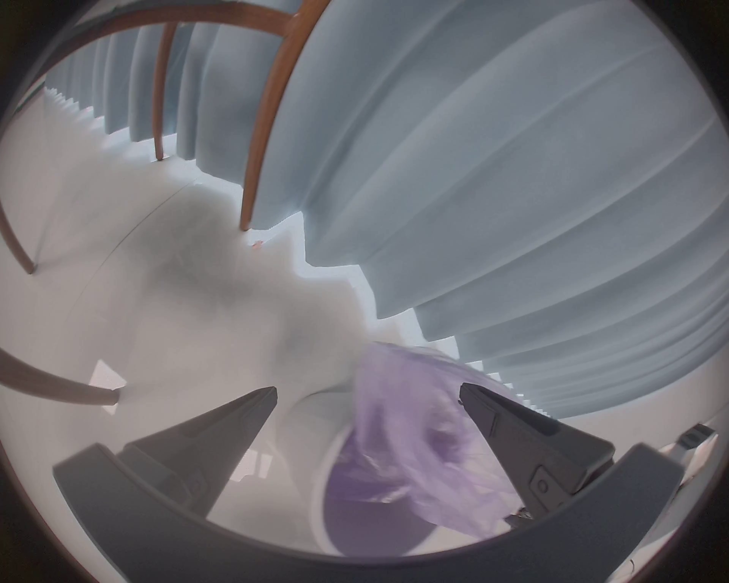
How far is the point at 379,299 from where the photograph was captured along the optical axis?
48.6 cm

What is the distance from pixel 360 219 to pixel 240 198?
332mm

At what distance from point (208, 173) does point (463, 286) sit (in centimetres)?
67.2

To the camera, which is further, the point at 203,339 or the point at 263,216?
the point at 263,216

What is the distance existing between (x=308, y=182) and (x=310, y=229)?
104mm

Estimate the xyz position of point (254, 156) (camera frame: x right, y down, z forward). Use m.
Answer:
(-0.172, -0.210, 0.244)

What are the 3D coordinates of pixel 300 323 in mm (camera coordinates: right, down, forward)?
(-135, 66, 401)

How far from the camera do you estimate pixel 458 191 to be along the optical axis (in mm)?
298

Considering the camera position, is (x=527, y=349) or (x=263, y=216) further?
(x=527, y=349)

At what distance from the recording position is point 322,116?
23.0 cm

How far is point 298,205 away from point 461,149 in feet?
1.199

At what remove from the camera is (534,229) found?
22.1cm

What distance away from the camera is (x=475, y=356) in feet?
1.885

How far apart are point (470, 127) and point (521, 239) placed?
0.171 metres

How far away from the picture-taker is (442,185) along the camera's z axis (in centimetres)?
29.3

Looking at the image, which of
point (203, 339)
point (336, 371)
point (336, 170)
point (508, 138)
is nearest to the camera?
point (508, 138)

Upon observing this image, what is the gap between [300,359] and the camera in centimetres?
37.2

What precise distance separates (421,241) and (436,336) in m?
0.286

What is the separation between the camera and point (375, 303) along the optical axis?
497 millimetres

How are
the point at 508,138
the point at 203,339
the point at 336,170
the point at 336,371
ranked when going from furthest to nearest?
the point at 336,371
the point at 336,170
the point at 203,339
the point at 508,138

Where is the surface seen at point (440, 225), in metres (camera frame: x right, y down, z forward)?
(0.138, -0.122, 0.337)

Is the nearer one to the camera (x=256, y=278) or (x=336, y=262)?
(x=256, y=278)

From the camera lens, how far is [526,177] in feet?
0.700
